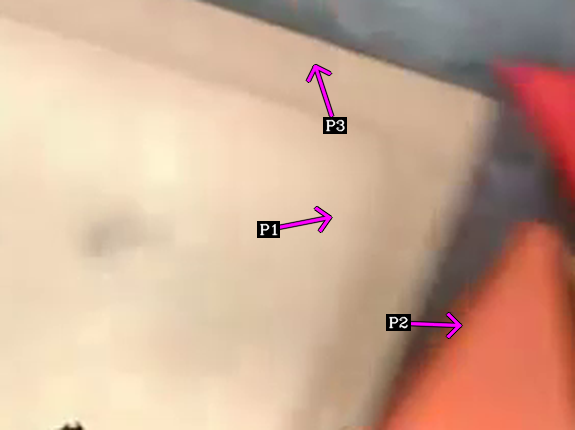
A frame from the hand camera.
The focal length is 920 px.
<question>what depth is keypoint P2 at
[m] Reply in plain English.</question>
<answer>Maybe 0.158m.</answer>
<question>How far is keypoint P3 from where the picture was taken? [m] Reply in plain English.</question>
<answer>The depth is 0.141m.</answer>
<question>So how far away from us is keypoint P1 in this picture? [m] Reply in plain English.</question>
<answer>0.151m from the camera.</answer>
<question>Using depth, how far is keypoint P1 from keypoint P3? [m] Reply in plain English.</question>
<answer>About 0.024m, straight-line.</answer>
